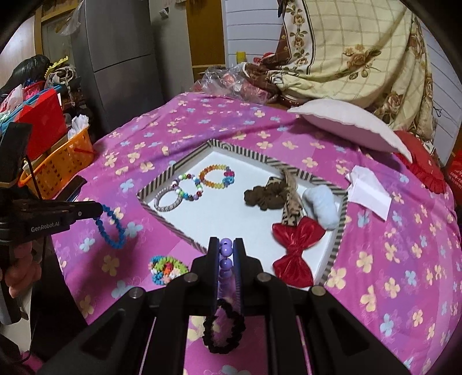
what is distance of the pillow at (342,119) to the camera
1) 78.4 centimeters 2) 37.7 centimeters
2
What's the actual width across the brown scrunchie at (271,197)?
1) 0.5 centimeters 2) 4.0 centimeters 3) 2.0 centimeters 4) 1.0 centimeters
2
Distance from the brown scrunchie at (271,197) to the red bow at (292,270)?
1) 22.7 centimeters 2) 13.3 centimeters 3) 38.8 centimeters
2
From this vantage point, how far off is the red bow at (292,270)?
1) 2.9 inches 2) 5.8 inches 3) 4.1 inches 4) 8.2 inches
4
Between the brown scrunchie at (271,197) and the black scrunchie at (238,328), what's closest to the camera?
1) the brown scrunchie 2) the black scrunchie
2
